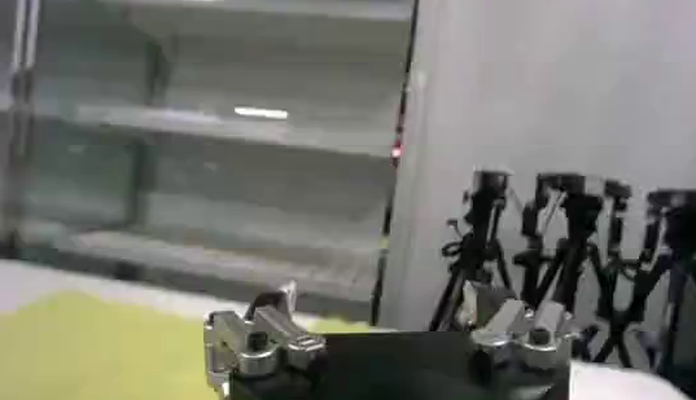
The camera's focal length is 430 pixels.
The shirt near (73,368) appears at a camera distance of 0.35 m.
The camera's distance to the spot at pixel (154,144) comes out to 1.58 m.
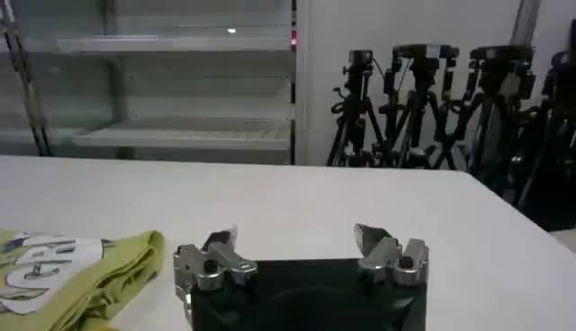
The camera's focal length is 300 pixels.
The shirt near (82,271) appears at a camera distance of 0.33 m.
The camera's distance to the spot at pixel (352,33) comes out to 1.47 m.
